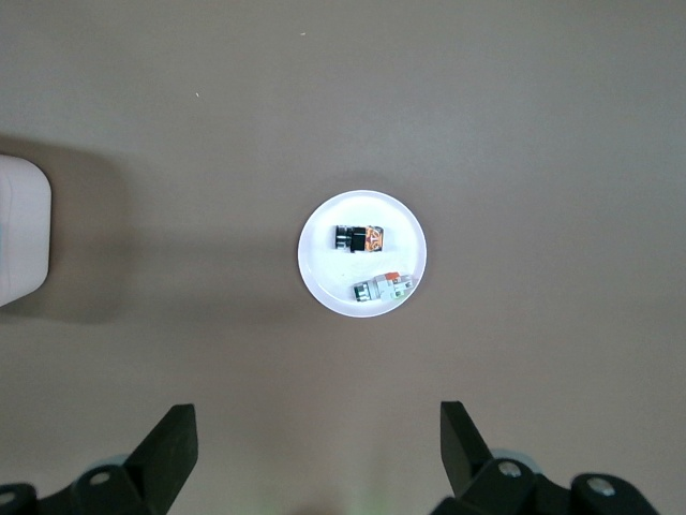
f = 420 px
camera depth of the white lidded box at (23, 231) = 53 centimetres.
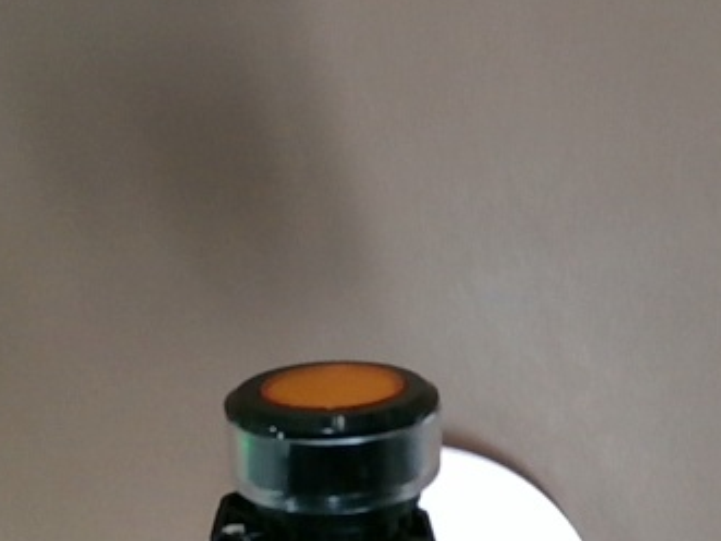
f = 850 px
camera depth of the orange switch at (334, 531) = 13 centimetres.
